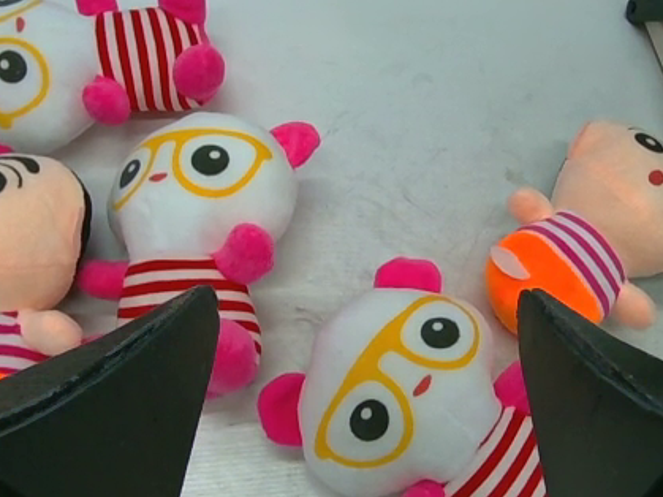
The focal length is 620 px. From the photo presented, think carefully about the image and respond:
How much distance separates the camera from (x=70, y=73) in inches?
16.72

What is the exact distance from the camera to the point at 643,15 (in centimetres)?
54.9

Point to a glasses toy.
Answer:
[394, 388]

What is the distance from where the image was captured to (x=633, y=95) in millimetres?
531

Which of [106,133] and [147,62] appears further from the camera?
[106,133]

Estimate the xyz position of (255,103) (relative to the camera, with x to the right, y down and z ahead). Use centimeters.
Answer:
(-6.0, -11.7, 50.5)

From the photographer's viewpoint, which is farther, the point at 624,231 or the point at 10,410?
the point at 624,231

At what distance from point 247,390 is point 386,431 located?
0.116 meters

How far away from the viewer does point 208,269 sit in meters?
0.360

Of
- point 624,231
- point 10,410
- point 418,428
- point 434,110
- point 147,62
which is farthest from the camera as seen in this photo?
point 434,110

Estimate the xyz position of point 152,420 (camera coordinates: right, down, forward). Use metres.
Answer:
(-0.031, 0.030, 0.113)

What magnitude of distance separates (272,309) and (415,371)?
5.33 inches

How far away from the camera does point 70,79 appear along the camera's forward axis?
424 mm

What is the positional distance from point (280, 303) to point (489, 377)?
0.154 m

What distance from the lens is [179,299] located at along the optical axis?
13.7 centimetres

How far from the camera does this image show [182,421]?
0.424 ft

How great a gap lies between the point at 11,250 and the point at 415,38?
371 millimetres

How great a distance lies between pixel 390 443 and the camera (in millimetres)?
319
